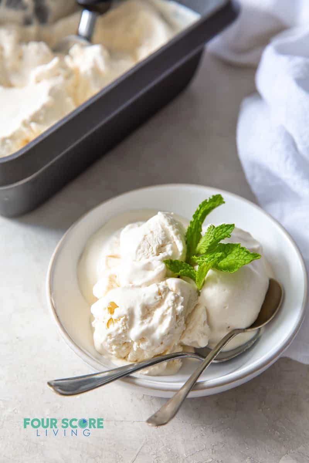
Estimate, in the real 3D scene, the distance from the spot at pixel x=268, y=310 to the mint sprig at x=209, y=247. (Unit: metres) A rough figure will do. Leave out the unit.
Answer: 0.06
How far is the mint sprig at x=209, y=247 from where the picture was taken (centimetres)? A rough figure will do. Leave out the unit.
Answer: 45
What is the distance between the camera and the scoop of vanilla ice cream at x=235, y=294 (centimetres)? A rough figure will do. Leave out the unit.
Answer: 44
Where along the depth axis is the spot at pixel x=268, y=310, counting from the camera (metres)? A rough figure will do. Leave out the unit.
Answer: 0.45
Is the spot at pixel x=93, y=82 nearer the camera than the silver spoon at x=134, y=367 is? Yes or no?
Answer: No.
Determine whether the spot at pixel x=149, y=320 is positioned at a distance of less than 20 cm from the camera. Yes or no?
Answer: No.
